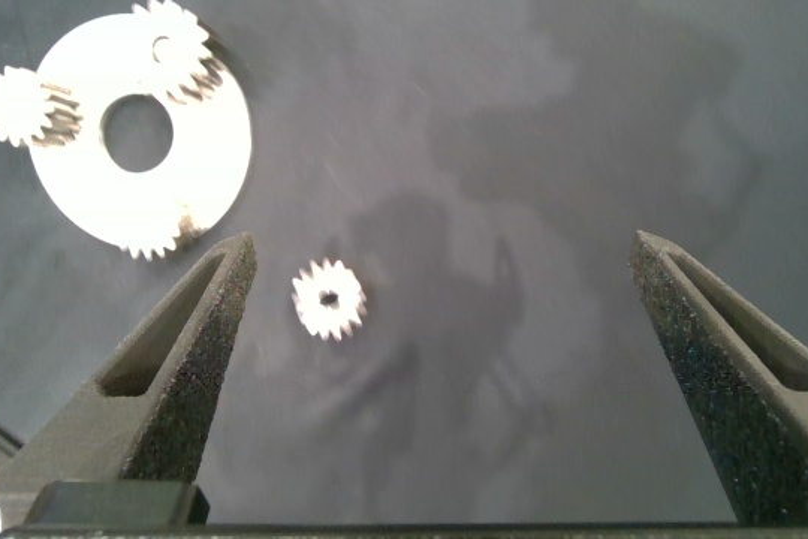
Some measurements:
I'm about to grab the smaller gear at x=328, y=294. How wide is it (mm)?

41

